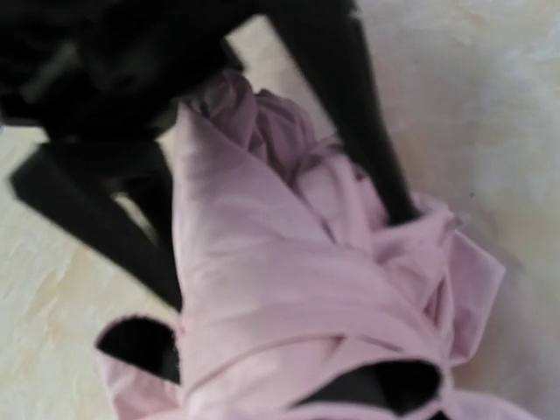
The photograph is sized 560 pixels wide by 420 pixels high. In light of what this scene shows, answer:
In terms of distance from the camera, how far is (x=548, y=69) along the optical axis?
18.5 cm

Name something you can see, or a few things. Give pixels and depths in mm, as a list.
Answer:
- pink fabric [290,289]: 80 mm

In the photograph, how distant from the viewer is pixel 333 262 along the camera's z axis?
8.5 cm

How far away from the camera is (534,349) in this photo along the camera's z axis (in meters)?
0.122

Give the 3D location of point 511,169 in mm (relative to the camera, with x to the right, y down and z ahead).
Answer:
(92, -16, 162)

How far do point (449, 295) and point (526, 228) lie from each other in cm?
4.9

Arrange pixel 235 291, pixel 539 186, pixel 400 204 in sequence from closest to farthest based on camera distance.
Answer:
pixel 235 291, pixel 400 204, pixel 539 186

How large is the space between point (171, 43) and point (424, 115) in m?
0.127

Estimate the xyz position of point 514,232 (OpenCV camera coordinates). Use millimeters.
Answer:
(84, 8, 147)

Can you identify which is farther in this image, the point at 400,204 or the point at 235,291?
the point at 400,204

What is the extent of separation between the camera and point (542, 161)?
0.159 m

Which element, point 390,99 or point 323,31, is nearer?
point 323,31

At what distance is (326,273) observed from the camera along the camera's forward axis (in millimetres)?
83

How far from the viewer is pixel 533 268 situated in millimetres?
137

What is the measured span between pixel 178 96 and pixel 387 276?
0.095m

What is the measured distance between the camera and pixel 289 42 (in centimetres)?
9.7

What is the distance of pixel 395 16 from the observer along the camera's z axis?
9.82 inches

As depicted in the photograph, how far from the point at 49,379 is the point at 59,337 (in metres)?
0.020
